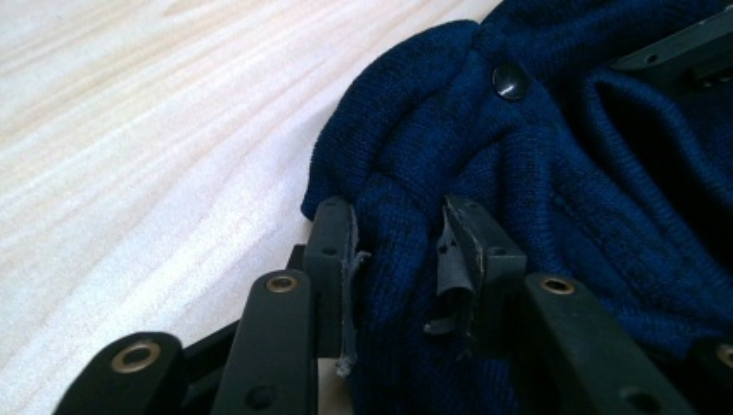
### Is there a dark snap button in view? Yes or no?
Yes

### Tell me how far into the scene the fabric @ (398, 234) sits, measured from the camera. (in metres)
0.084 metres

